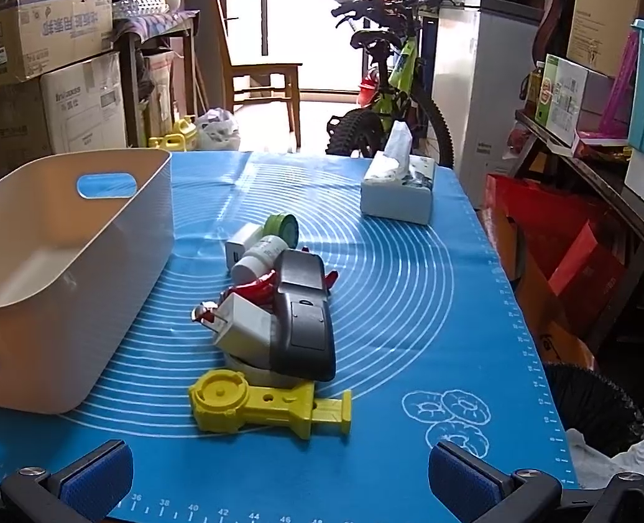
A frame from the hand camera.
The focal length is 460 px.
Let me know the depth of the blue mat located at (414, 300). In mm, please.
about 455 mm
Point (67, 341) is it farther from camera than point (325, 31)? (yes/no)
no
distance camera point (581, 63)
In mm, please.
about 1026 mm
What is the depth value of point (89, 92)? In mm, please.
about 1177 mm
